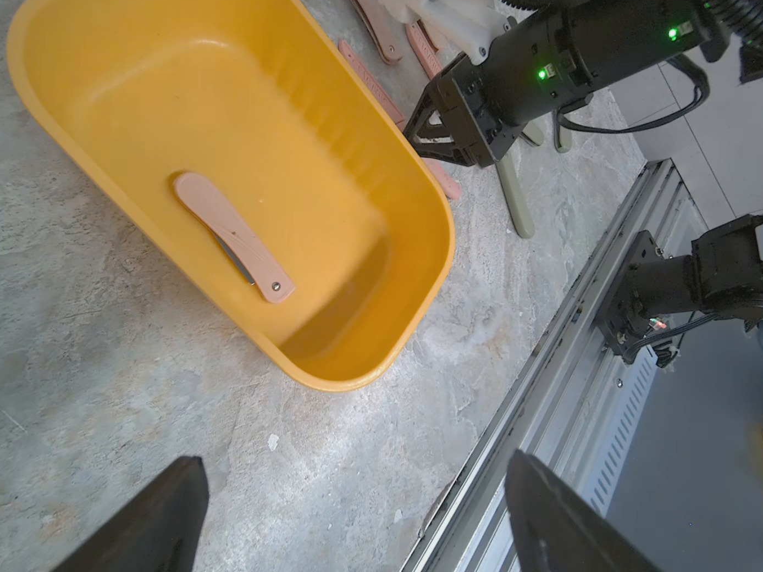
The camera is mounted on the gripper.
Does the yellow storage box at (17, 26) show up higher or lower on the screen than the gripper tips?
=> higher
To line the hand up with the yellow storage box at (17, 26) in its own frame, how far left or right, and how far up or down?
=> left 14.8cm / up 10.0cm
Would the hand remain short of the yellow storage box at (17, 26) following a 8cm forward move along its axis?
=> yes
